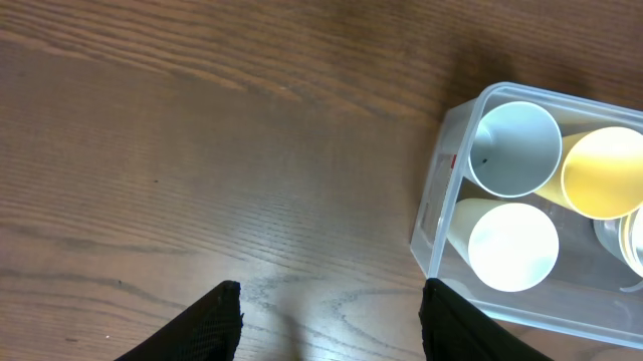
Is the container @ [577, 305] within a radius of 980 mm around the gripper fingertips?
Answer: yes
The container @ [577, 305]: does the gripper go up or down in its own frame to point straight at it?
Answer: down
